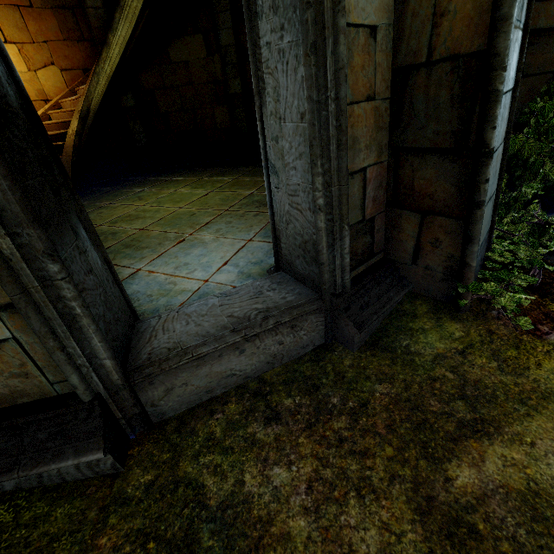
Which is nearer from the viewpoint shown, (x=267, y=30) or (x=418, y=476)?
(x=418, y=476)

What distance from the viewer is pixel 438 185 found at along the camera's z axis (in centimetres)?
219

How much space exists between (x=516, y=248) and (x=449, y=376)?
1.76 metres

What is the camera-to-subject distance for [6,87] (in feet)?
4.62

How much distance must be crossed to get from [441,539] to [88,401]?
2.12 metres

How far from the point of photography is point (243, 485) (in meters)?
1.74

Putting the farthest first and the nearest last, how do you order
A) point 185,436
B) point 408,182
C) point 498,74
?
point 408,182 → point 185,436 → point 498,74

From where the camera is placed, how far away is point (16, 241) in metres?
1.32

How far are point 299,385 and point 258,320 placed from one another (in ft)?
2.14

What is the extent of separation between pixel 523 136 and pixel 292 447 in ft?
13.9

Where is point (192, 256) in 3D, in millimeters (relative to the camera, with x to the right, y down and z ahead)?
(-1197, -288, 3928)

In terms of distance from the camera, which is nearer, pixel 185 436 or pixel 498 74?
pixel 498 74

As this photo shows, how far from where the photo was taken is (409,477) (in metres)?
1.64

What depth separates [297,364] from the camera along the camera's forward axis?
251 cm

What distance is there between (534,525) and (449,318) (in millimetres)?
1395

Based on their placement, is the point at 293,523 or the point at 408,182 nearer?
the point at 293,523

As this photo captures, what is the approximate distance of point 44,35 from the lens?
712 centimetres

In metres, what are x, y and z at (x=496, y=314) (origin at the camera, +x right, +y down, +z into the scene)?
(1.85, 0.32, 2.34)

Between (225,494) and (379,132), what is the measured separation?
2.78 meters

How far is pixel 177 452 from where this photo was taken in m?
1.96

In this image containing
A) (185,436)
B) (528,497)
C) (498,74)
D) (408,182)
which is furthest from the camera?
(408,182)

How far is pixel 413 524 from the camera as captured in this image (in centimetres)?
146

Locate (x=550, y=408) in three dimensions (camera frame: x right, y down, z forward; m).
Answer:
(1.74, 0.83, 1.76)
